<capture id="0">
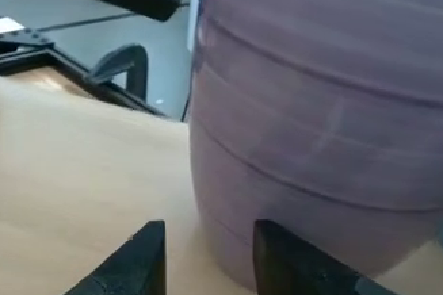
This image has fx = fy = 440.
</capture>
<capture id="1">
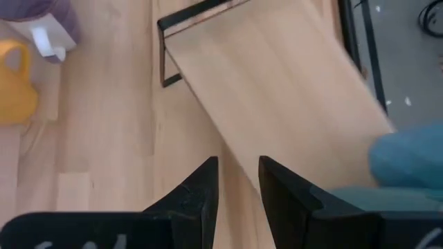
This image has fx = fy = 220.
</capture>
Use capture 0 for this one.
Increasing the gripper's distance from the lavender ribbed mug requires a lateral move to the left.
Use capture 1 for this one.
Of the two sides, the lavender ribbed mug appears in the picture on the left.
